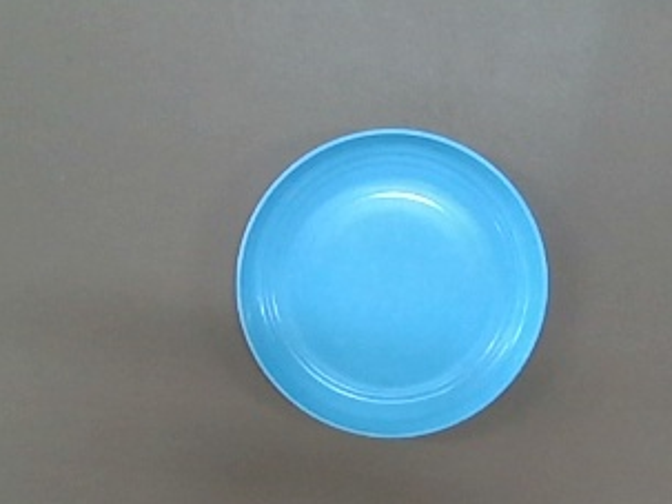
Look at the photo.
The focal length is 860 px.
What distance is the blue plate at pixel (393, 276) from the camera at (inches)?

~22.1 inches.

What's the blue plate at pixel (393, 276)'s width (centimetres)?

~19.5 centimetres.

